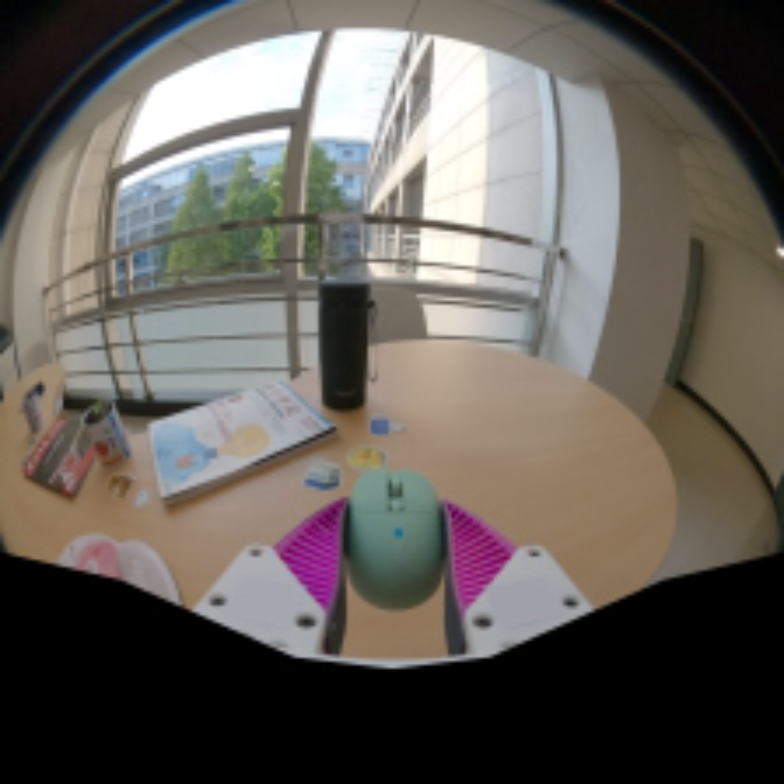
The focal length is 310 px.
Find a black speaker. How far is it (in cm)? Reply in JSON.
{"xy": [344, 306], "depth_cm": 45.0}
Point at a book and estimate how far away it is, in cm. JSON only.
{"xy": [201, 446], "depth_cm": 38.5}
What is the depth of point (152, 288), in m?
1.367
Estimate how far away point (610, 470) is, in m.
0.407
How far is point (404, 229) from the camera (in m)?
1.502
